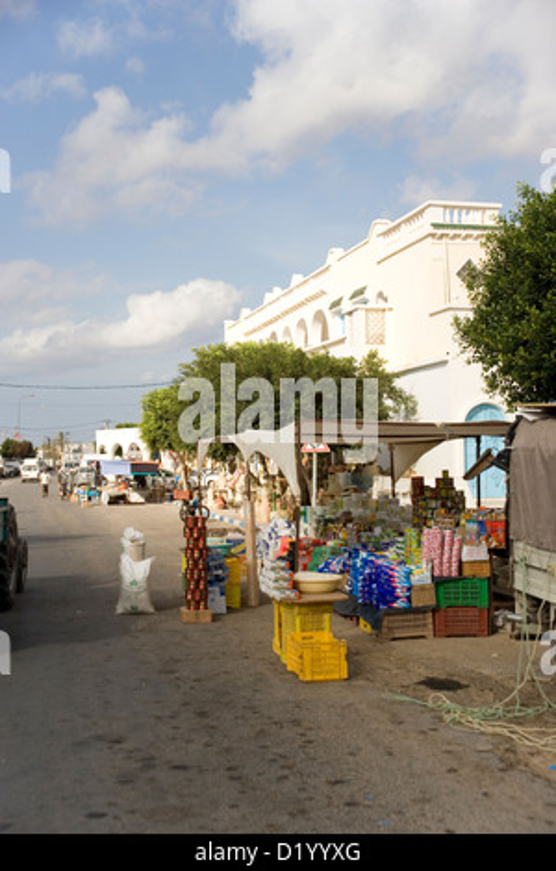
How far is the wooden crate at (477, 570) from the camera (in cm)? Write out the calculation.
Opposite edges: (460, 569), (491, 569)
Real span ≈ 37.2 cm
Apparent span = 491 − 460 = 31 px
Focal length ≈ 860 px
Depth = focal length × real span / apparent span = 860 × 37.2 / 31 = 1032.0 cm
